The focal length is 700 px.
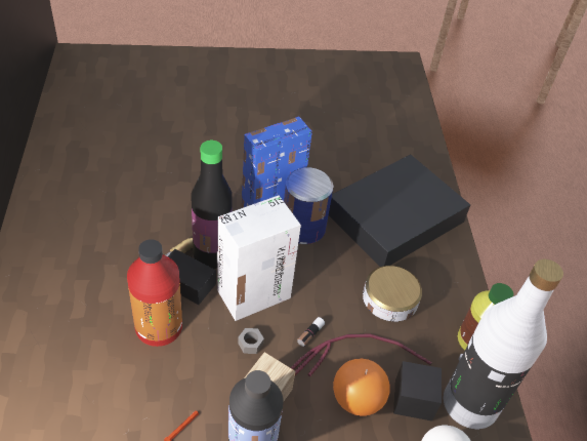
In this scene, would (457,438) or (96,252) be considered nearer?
(457,438)

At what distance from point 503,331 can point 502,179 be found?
1.450 m

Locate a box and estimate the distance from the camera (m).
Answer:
[273,159], 1.060 m

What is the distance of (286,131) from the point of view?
1056mm

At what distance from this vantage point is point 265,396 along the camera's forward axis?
2.673ft

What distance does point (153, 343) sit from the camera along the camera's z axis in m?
0.988

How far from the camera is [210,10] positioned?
2.687 meters

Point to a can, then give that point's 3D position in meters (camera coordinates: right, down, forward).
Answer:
[391, 293], at (0.146, 0.109, 1.050)

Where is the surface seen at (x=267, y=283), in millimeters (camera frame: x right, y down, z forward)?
(-37, 91, 1006)

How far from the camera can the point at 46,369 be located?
3.131 ft

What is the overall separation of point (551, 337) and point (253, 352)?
1.086 m

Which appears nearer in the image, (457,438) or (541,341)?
(541,341)

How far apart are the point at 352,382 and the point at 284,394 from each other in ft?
0.314

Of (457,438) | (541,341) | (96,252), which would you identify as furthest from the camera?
(96,252)

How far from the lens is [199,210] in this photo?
100.1 cm

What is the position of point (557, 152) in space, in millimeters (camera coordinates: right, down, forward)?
(843, -218, 2291)

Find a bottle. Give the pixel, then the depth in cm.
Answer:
(502, 351), 82.0 cm

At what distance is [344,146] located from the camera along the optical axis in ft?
4.303

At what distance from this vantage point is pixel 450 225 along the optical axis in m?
1.176

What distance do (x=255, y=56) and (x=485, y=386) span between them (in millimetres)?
872
